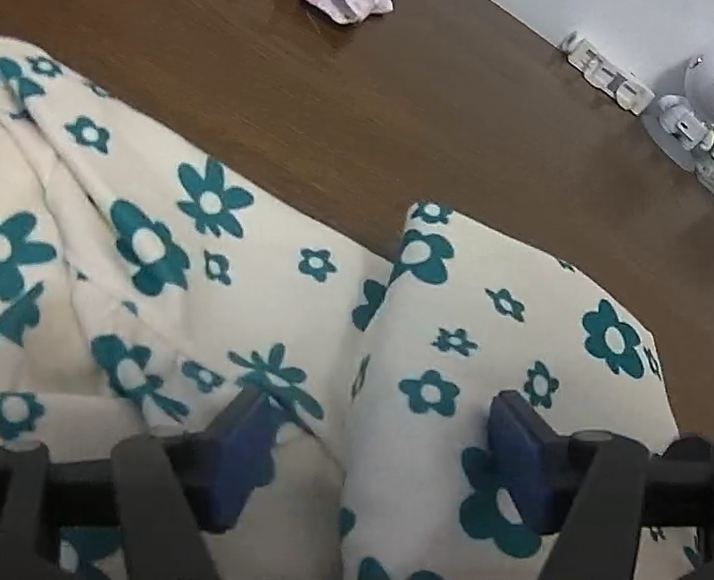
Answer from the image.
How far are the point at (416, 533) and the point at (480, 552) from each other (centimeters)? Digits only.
1.5
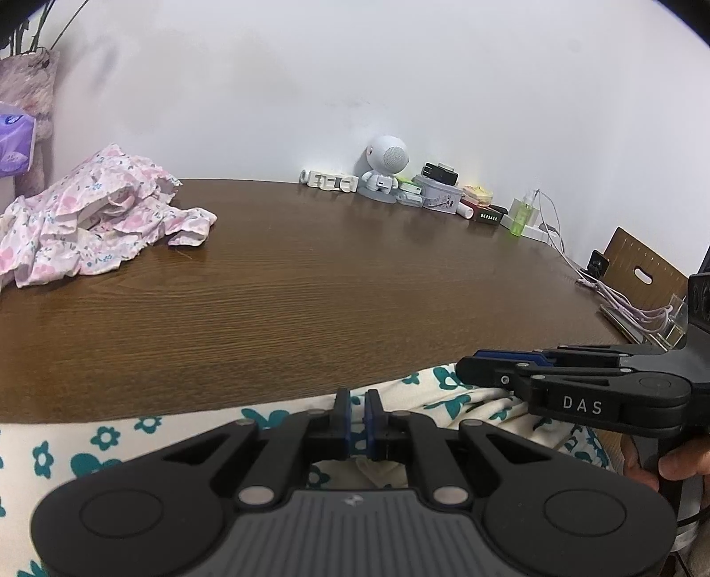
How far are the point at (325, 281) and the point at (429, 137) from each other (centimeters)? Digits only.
56.3
